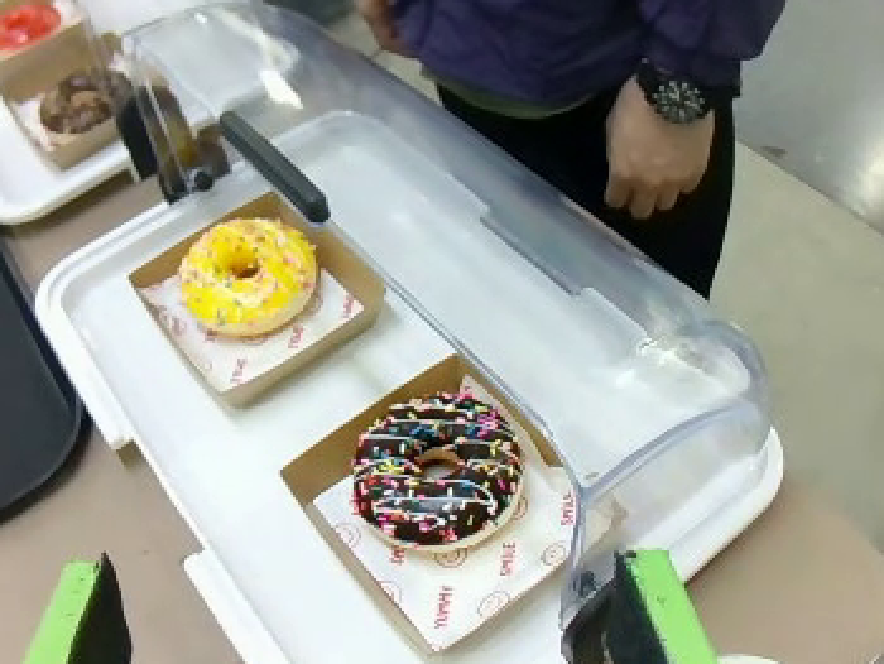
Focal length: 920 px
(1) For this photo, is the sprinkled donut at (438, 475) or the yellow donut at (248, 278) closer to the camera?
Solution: The sprinkled donut is nearer.
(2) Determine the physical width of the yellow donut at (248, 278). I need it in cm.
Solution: About 9.5 centimeters, judging by the image.
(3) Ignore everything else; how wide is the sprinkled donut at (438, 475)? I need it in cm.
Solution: Around 9.0 centimeters, I'd say.
